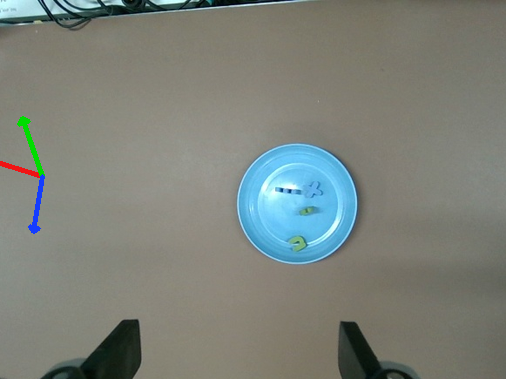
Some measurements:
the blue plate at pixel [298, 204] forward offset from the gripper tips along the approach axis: 418 millimetres
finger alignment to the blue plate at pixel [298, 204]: 74 millimetres to the right and 40 millimetres up
